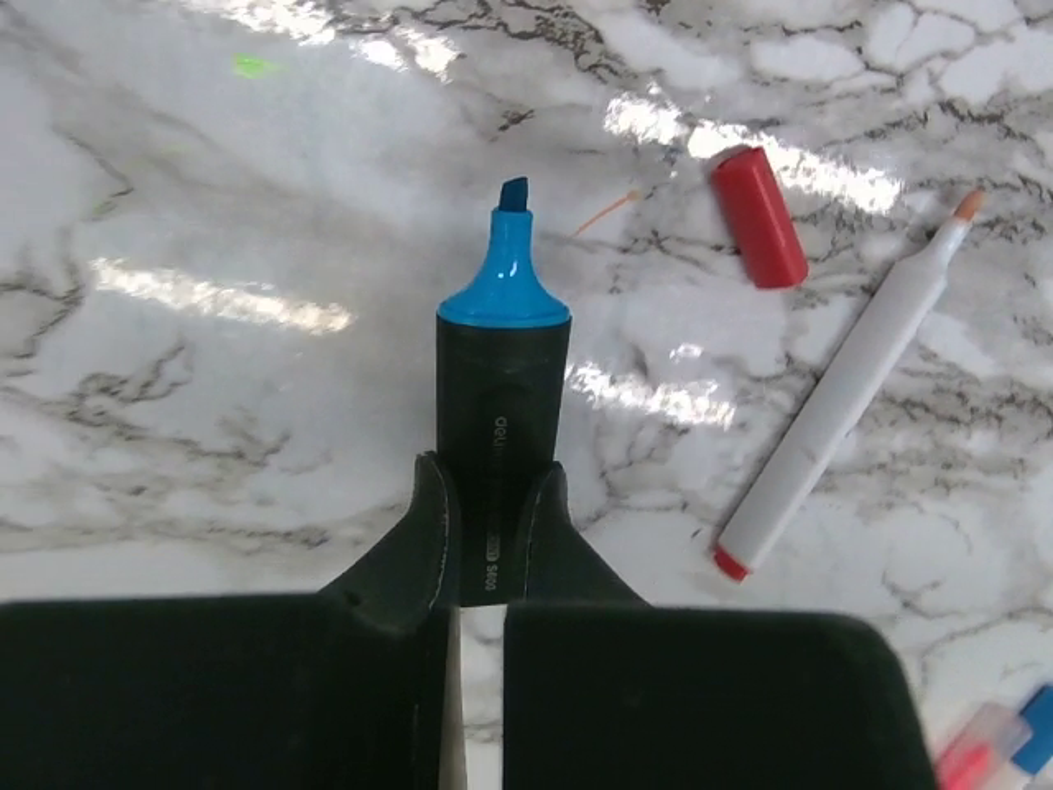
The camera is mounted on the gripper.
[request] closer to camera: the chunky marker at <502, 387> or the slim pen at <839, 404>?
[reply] the chunky marker
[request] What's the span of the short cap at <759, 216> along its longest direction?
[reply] 3.3 cm
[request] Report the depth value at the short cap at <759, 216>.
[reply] 14.1 cm
